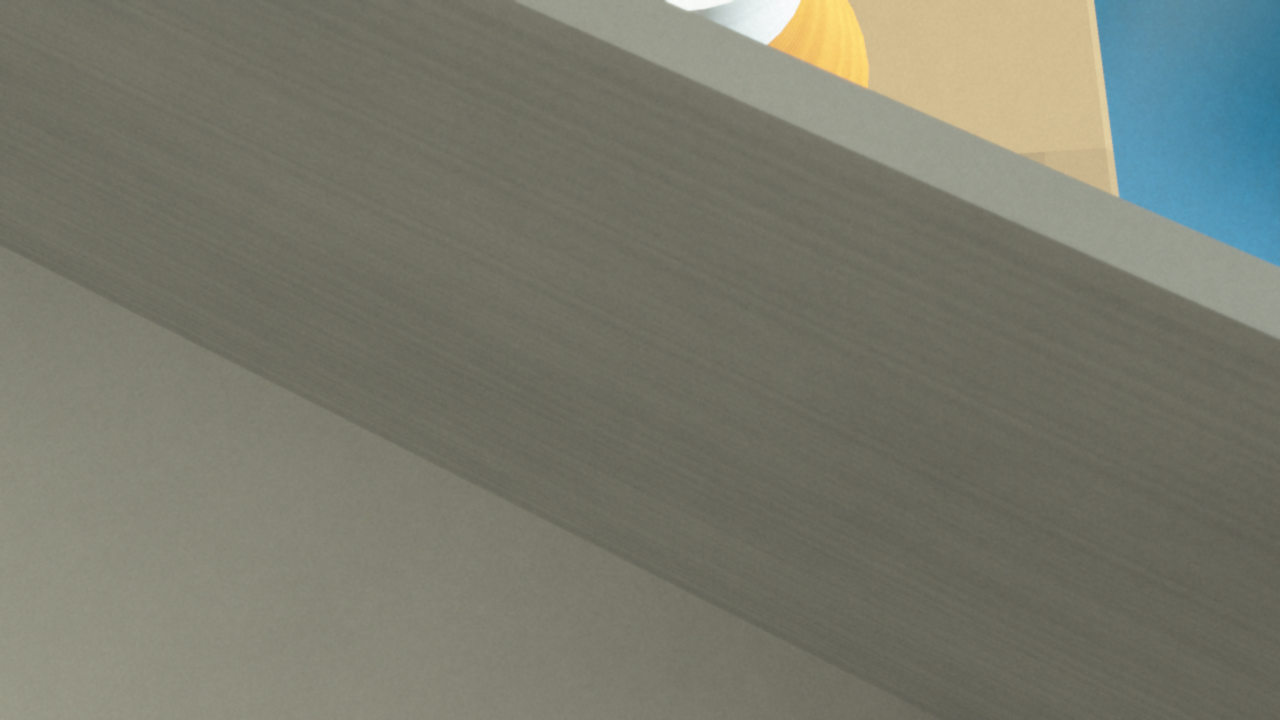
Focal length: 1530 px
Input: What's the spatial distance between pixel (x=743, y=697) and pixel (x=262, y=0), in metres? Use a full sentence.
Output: The direct distance between pixel (x=743, y=697) and pixel (x=262, y=0) works out to 0.160 metres.
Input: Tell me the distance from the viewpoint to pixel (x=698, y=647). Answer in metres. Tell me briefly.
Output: The z-distance from the camera to pixel (x=698, y=647) is 0.253 metres.
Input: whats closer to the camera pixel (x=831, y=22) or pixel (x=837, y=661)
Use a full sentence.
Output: Of pixel (x=831, y=22) and pixel (x=837, y=661), the shallower in depth is pixel (x=831, y=22).
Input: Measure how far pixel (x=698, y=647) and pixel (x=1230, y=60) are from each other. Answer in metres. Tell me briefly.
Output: The estimated distance from pixel (x=1230, y=60) to pixel (x=698, y=647) is 0.876 metres.
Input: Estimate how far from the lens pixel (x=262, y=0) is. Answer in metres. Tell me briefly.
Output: Judging by eye, pixel (x=262, y=0) is 0.121 metres from the camera.
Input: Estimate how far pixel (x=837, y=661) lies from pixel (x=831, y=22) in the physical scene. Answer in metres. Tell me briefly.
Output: The Euclidean distance from pixel (x=831, y=22) to pixel (x=837, y=661) measures 0.109 metres.
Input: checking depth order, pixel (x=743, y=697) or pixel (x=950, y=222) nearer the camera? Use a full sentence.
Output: Comparing how far pixel (x=743, y=697) and pixel (x=950, y=222) are from the camera, the nearer is pixel (x=950, y=222).
